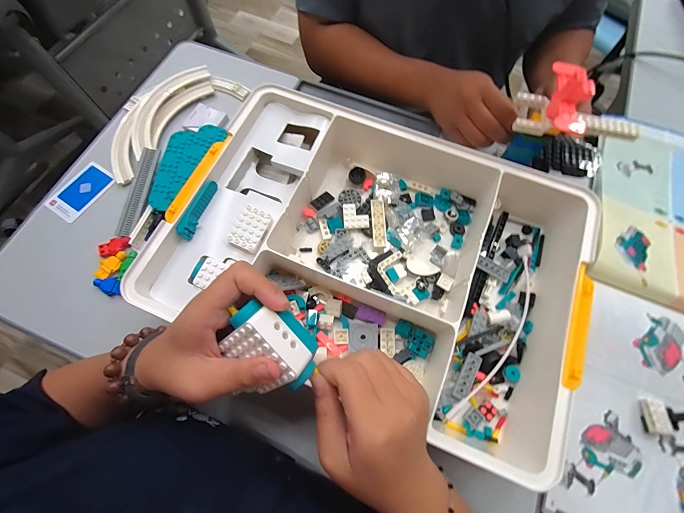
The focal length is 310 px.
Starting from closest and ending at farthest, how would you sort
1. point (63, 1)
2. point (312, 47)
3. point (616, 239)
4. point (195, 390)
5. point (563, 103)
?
point (195, 390), point (563, 103), point (616, 239), point (312, 47), point (63, 1)

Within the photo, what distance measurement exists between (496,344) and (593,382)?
0.403ft

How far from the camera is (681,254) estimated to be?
1.273 ft

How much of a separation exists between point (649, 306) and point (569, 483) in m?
0.22

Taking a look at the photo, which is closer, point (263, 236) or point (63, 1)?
point (263, 236)

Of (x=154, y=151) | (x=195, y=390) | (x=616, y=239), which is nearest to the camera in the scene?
(x=195, y=390)

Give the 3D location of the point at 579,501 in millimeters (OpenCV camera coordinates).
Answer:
(238, 245, 307)

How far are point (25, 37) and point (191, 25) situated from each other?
1.843 feet

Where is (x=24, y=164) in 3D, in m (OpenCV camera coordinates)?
(-1.101, -0.320, 1.064)

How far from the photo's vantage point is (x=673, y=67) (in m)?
0.53

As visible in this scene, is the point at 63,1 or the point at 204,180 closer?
the point at 204,180

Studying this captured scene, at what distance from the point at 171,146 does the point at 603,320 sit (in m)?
0.58

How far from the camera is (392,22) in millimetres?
475

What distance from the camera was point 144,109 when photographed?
45.2cm

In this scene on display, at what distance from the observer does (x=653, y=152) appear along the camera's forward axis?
0.45m

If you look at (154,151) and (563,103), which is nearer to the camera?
(563,103)

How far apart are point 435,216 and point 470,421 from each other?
9.40 inches

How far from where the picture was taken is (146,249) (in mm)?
306

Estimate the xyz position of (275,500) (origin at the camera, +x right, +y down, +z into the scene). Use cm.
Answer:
(-4.9, 17.8, 22.4)

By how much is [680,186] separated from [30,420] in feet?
2.53

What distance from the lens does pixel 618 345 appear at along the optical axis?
0.35 meters

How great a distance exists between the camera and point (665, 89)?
52.9 cm

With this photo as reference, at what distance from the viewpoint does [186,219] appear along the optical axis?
0.33 m
